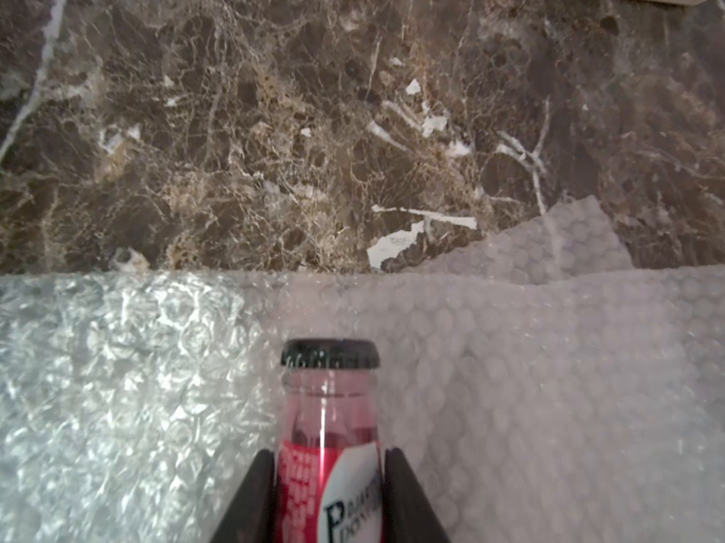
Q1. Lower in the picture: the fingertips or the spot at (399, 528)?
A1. the spot at (399, 528)

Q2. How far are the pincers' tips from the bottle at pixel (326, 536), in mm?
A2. approx 22 millimetres

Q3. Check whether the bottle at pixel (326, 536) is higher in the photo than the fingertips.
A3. no

